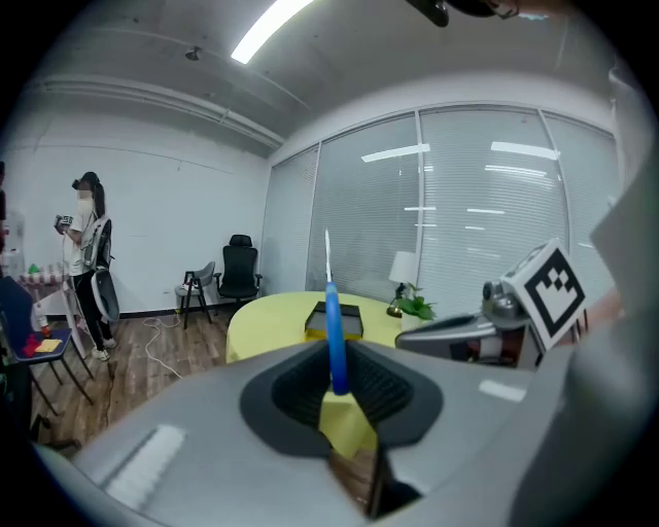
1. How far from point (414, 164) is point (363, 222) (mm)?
637 millimeters
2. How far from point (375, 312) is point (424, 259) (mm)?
519 millimeters
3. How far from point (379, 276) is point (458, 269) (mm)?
580 millimeters
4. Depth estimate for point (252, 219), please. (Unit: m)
2.419 meters
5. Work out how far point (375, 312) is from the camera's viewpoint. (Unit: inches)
35.2 inches
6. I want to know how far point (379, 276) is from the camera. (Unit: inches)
47.6 inches
